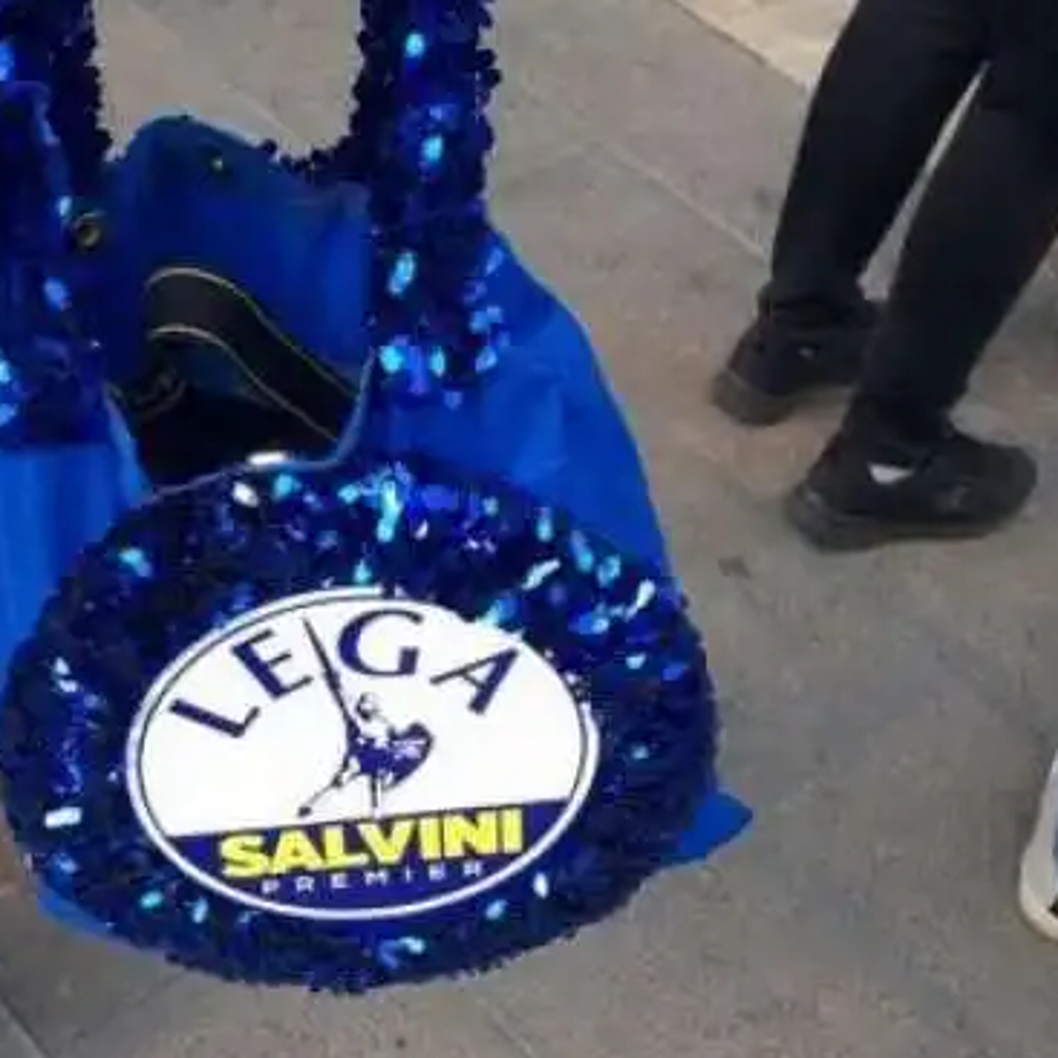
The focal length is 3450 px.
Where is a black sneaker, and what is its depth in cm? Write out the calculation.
Pixel: (909, 491)
Endpoints: (788, 503), (1033, 479)
Apparent size = √((1033 − 788)² + (503 − 479)²) = 246 px
Actual size ≈ 22.7 cm
Depth = focal length × actual size / apparent size = 3450 × 22.7 / 246 = 318.4 cm
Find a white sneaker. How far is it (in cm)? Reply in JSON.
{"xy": [1053, 880], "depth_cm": 286.5}
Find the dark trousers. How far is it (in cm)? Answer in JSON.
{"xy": [909, 119], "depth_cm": 305.5}
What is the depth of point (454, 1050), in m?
2.77
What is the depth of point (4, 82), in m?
1.79
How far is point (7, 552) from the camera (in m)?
1.89
